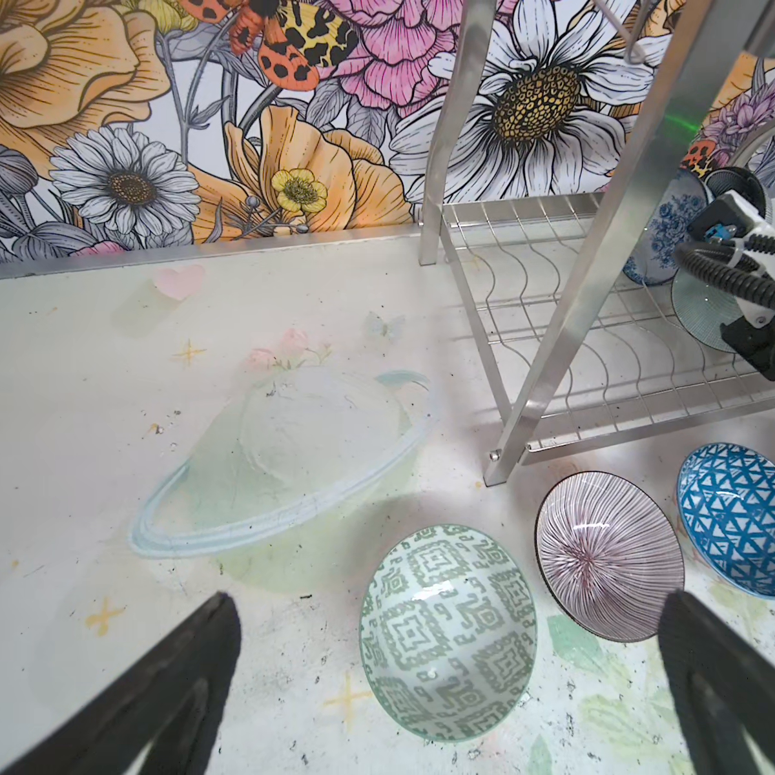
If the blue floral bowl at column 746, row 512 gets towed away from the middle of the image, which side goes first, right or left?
right

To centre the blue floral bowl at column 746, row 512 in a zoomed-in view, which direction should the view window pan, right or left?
right

